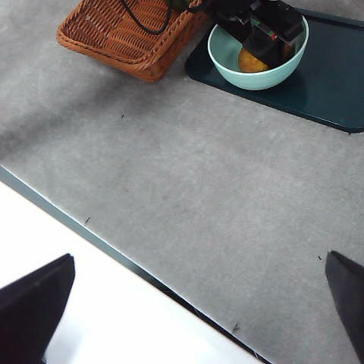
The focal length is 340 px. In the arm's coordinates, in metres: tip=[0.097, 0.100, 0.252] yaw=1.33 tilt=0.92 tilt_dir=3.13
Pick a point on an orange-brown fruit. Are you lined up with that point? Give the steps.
Orange-brown fruit: pixel (249, 61)
Going straight down, the gripper lands at: (272, 333)
Error right in the image ≈ 0.008 m (measured in the arm's xy plane; from this camera angle, the point appears left of the landing spot)
Error up in the image ≈ 0.299 m
Image right, in the arm's axes = (cos(yaw), sin(yaw)) = (cos(1.33), sin(1.33)) = (0.238, 0.971)
Image up, in the arm's axes = (-sin(yaw), cos(yaw)) = (-0.971, 0.238)
Move = error right × image right + error up × image up = 0.008 × (0.238, 0.971) + 0.299 × (-0.971, 0.238) = (-0.288, 0.079) m
Target = tip + move = (0.097, 0.100) + (-0.288, 0.079) = (-0.191, 0.179) m
Length of the move = √((-0.288)² + 0.079²) = 0.299 m
Lined up (within 0.02 m)? 0.299 ≥ 0.02, so no
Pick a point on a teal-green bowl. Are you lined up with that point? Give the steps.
Teal-green bowl: pixel (255, 78)
Going straight down, the gripper lands at: (272, 333)
Error right in the image ≈ 0.013 m (measured in the arm's xy plane; from this camera angle, the point appears left of the landing spot)
Error up in the image ≈ 0.266 m
Image right, in the arm's axes = (cos(yaw), sin(yaw)) = (cos(1.33), sin(1.33)) = (0.238, 0.971)
Image up, in the arm's axes = (-sin(yaw), cos(yaw)) = (-0.971, 0.238)
Move = error right × image right + error up × image up = 0.013 × (0.238, 0.971) + 0.266 × (-0.971, 0.238) = (-0.255, 0.076) m
Target = tip + move = (0.097, 0.100) + (-0.255, 0.076) = (-0.158, 0.176) m
Length of the move = √((-0.255)² + 0.076²) = 0.266 m
Lined up (within 0.02 m)? 0.266 ≥ 0.02, so no
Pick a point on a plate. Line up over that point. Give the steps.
Plate: pixel (361, 76)
Going straight down, the gripper lands at: (272, 333)
Error right in the image ≈ 0.136 m
Error up in the image ≈ 0.282 m
Image right, in the arm's axes = (cos(yaw), sin(yaw)) = (cos(1.33), sin(1.33)) = (0.238, 0.971)
Image up, in the arm's axes = (-sin(yaw), cos(yaw)) = (-0.971, 0.238)
Move = error right × image right + error up × image up = 0.136 × (0.238, 0.971) + 0.282 × (-0.971, 0.238) = (-0.241, 0.199) m
Target = tip + move = (0.097, 0.100) + (-0.241, 0.199) = (-0.144, 0.299) m
Length of the move = √((-0.241)² + 0.199²) = 0.313 m
Lined up already (within 0.02 m)? 0.313 ≥ 0.02, so no
